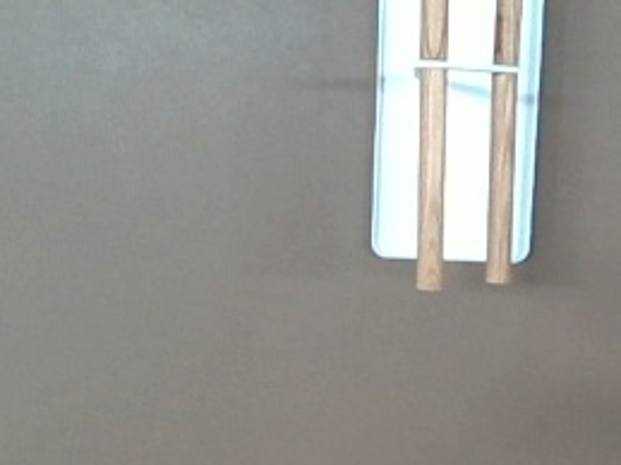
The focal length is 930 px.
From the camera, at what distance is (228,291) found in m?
0.649

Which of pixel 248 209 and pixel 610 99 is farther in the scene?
pixel 248 209

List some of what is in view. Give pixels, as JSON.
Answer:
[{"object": "rack", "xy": [466, 63]}]

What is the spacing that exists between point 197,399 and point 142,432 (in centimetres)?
4.7

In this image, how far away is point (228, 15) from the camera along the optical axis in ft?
2.066

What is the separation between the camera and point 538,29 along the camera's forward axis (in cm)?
59.8

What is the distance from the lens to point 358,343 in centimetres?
64.0

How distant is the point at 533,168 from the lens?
1.989 ft

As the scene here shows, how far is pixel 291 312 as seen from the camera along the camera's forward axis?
0.645 m

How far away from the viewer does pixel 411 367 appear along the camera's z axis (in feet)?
2.089

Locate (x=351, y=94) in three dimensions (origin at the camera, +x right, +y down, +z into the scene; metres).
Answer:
(0.028, -0.091, 0.624)

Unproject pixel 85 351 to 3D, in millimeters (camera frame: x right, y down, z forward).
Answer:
(-154, 83, 668)

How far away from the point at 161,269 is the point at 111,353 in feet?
0.230

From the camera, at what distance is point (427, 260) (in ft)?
1.639

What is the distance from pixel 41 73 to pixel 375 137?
0.739 feet

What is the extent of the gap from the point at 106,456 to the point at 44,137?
8.86 inches
